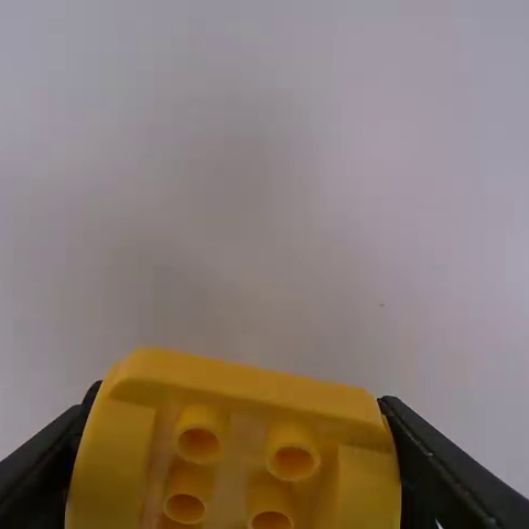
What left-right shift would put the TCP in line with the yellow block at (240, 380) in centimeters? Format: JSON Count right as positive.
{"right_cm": 0.1}
